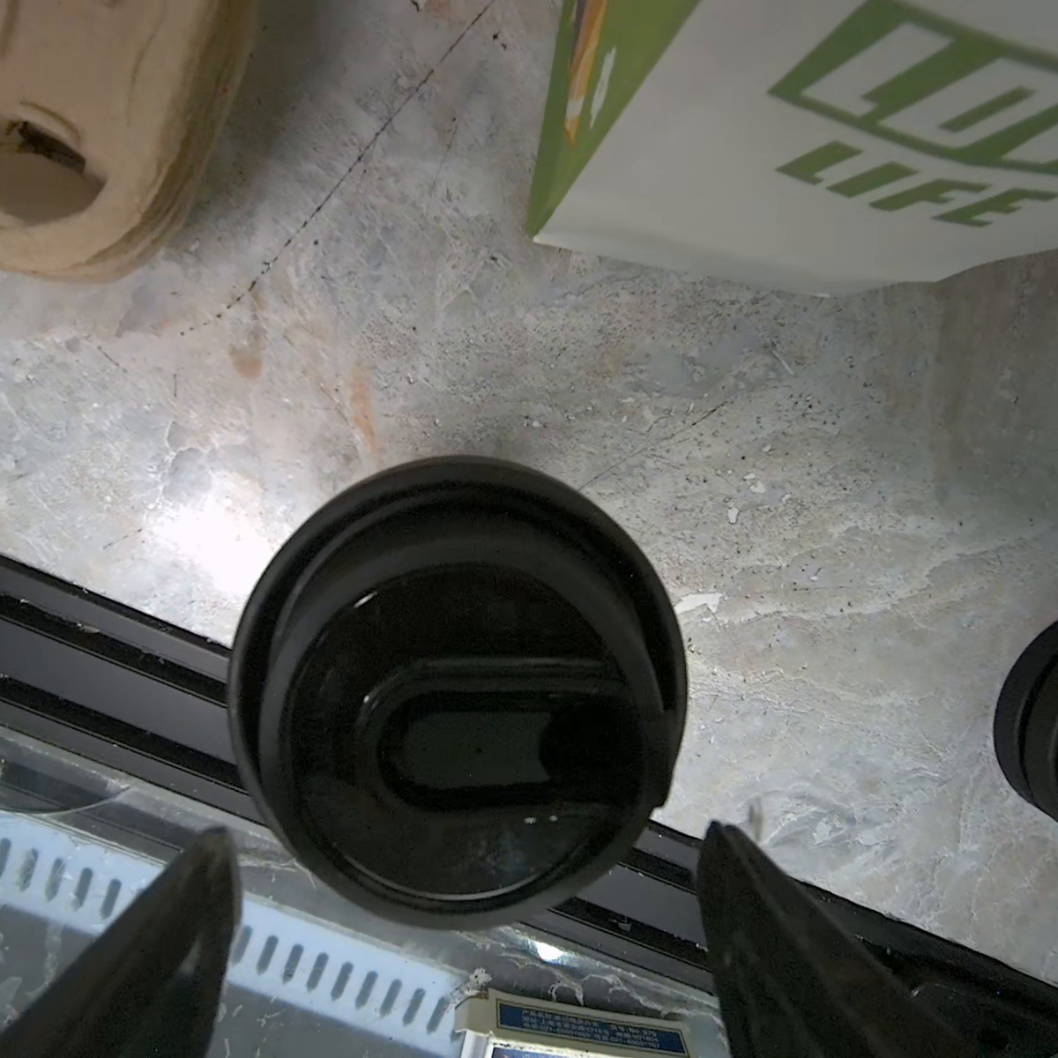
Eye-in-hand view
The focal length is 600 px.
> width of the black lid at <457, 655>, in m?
0.080m.
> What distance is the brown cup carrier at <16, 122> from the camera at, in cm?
17.3cm.
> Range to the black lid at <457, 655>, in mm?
100mm.
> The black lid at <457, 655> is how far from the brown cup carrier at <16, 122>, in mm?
198mm.
